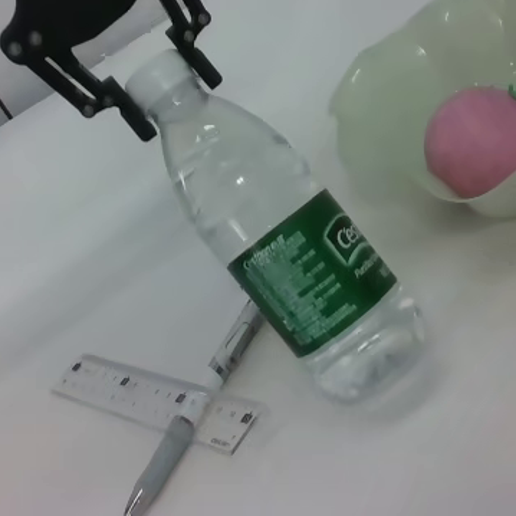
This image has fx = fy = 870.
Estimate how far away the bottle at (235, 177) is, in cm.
38.3
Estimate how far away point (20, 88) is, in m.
0.88
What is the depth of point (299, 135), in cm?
61.9
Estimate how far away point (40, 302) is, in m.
0.59
